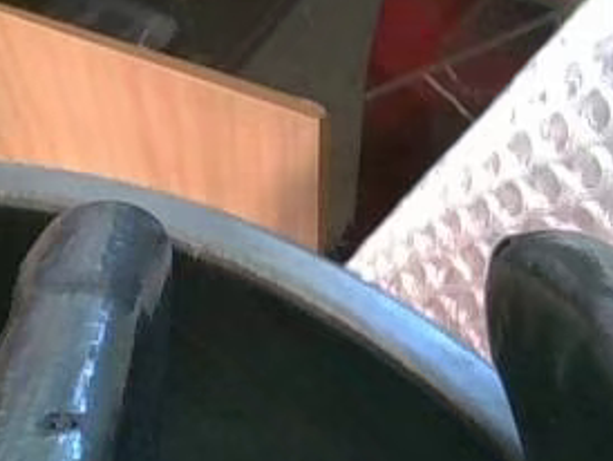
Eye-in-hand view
What is the Euclidean distance between the point at (63, 236) and the point at (352, 289)?
[A] 2 in [B] 3 in
-> B
Check which of the point at (403, 3) and the point at (347, 312) is farther from the camera.
[A] the point at (347, 312) [B] the point at (403, 3)
-> B
Find the depth of the point at (224, 79).
[A] 5 in [B] 9 in [C] 18 in
-> C
the point at (336, 354) vs the point at (564, 79), which is further away
[A] the point at (564, 79) [B] the point at (336, 354)
-> A
whats closer to the camera the point at (63, 236) or the point at (352, 289)
[A] the point at (63, 236) [B] the point at (352, 289)
-> A
